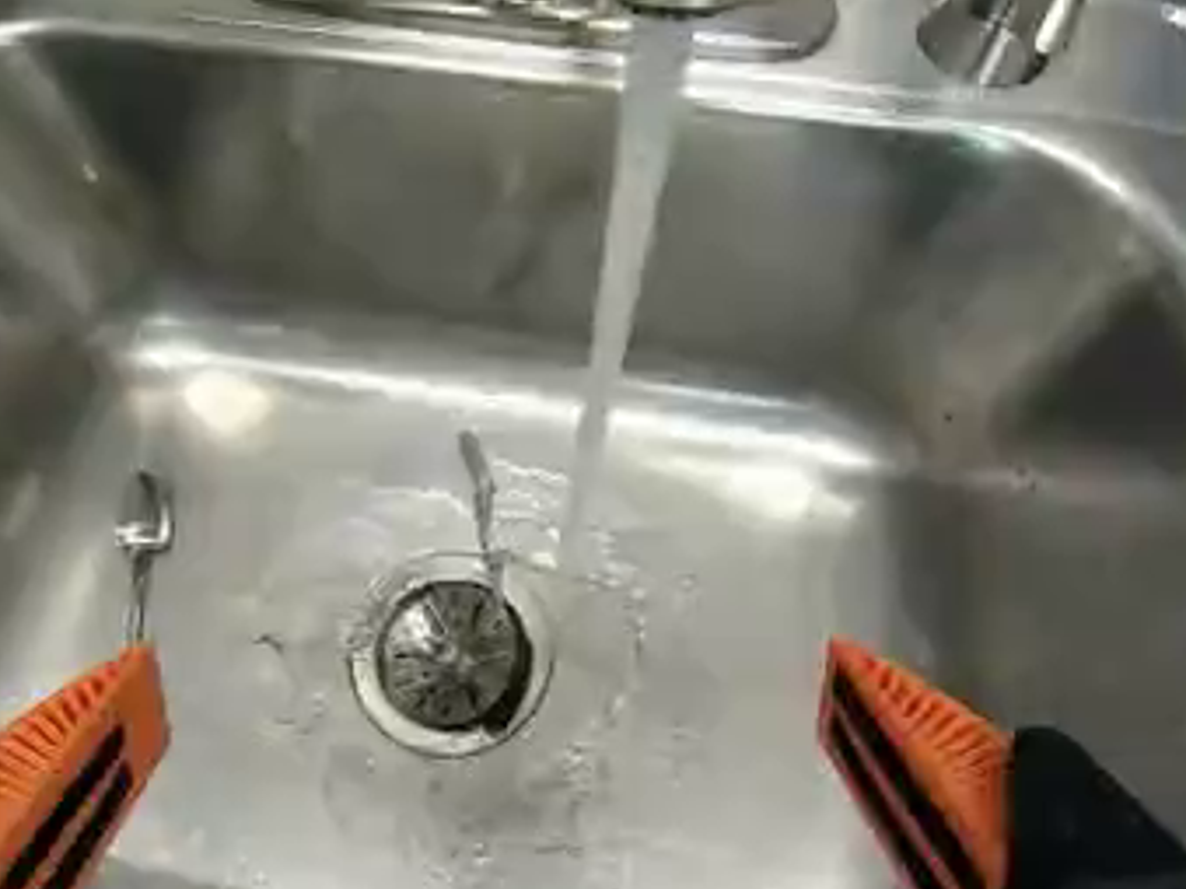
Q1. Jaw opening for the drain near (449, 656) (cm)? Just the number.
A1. 10.9

